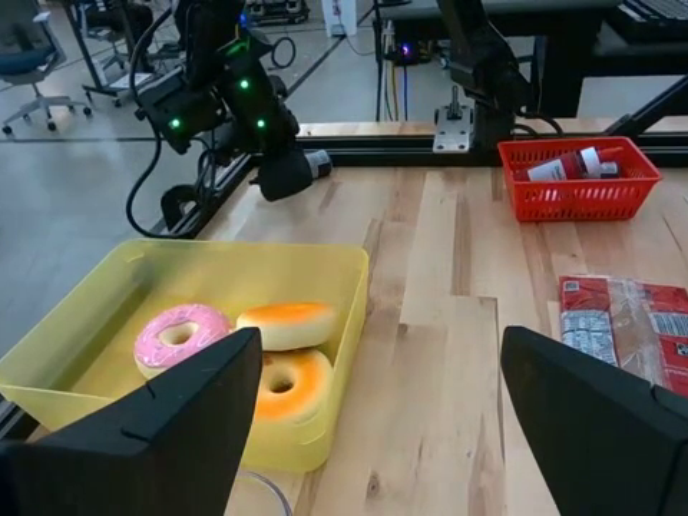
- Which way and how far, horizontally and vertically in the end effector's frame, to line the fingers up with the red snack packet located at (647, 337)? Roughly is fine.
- 23 centimetres to the right, 12 centimetres down
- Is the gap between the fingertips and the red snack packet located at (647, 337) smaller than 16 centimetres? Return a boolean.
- false
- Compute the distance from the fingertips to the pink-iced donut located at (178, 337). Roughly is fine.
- 34 centimetres
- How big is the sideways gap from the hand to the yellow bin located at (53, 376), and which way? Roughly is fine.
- 25 centimetres to the left
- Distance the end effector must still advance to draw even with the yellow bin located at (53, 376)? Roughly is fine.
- 23 centimetres
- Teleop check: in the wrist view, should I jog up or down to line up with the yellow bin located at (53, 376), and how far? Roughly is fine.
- 16 centimetres down
